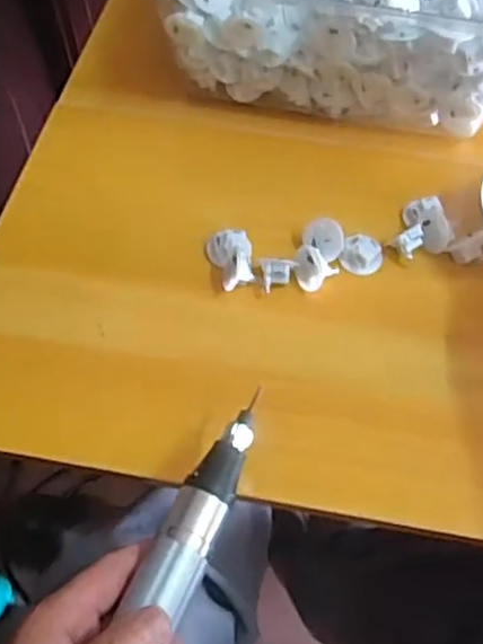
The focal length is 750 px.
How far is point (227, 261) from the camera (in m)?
0.55
